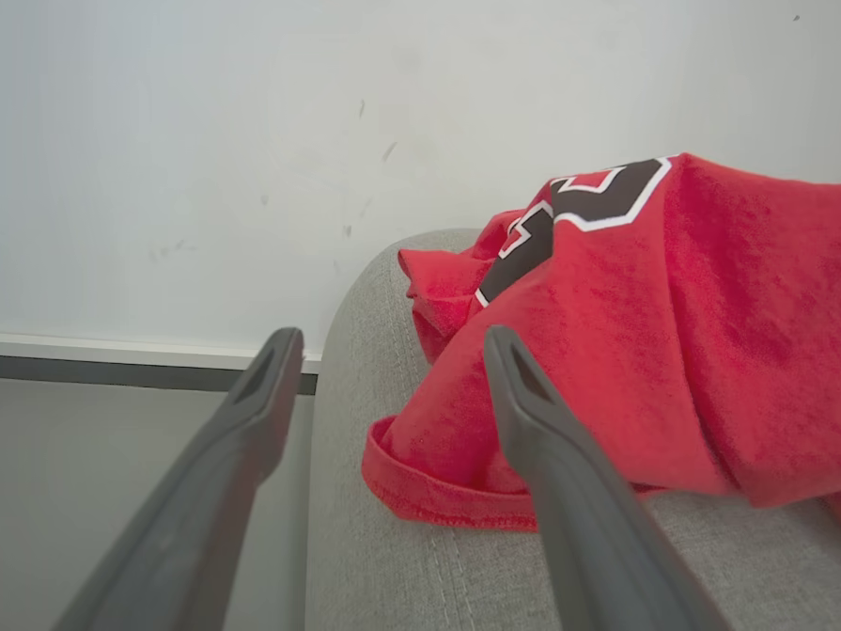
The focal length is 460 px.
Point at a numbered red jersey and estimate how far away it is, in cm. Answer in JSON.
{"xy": [746, 330], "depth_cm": 13.3}
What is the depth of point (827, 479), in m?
0.122
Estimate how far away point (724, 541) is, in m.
0.138
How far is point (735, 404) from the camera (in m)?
0.130
